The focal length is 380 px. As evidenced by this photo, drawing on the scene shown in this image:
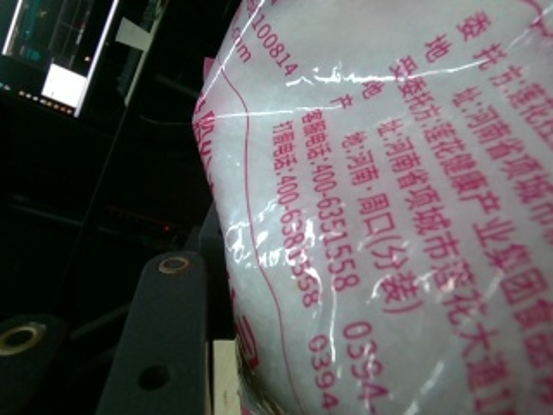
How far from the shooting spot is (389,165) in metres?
0.07

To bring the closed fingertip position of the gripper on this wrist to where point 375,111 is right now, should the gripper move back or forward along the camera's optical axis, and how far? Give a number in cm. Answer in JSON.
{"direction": "back", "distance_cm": 3.2}

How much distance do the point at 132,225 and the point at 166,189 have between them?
1.191ft

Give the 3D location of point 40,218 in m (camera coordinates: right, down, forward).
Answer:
(-0.915, 0.044, 1.472)

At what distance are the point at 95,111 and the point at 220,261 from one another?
5.638 feet

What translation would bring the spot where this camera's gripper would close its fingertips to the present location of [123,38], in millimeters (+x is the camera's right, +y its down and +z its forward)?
(-521, -562, 1143)

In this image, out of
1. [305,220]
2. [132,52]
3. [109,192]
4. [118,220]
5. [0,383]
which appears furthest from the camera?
[118,220]

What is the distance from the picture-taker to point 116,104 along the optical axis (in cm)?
159.1

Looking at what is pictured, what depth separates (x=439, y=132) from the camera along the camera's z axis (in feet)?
0.23

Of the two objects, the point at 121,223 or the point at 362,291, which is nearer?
the point at 362,291

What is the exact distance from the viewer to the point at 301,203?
0.08 m

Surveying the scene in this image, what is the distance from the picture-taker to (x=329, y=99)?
85 mm

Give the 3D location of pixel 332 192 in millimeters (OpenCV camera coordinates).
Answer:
(11, -3, 75)

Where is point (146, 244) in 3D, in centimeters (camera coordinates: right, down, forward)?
(-66.0, 18.9, 191.8)

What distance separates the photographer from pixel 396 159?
7.3 cm

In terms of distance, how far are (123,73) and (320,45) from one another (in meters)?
1.62

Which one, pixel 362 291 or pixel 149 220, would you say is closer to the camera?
pixel 362 291

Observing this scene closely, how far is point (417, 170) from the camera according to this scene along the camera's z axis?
0.07 m

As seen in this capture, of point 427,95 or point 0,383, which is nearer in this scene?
point 0,383

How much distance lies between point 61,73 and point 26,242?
0.67m

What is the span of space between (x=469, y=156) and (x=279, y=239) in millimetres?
39

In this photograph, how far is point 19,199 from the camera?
1.63 metres

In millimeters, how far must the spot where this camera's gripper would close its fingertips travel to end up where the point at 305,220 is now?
37

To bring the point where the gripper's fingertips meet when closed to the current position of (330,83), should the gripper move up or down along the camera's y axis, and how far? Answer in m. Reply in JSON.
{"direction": "up", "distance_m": 0.030}

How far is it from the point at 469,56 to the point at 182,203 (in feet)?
6.12

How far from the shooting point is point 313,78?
3.40 inches

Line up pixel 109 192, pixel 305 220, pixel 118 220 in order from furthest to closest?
pixel 118 220 > pixel 109 192 > pixel 305 220
